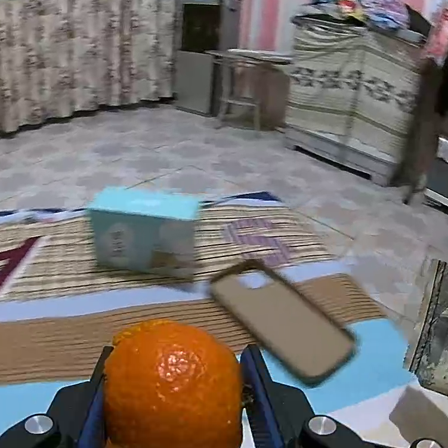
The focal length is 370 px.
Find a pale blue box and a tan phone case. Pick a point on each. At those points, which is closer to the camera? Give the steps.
Pale blue box: at (141, 229), depth ≈ 35.4 cm
Tan phone case: at (309, 342), depth ≈ 30.7 cm
Comparison: 30.7 < 35.4
Closer to the camera: tan phone case
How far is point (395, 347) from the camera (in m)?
0.308
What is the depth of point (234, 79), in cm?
250.5
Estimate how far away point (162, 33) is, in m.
2.564
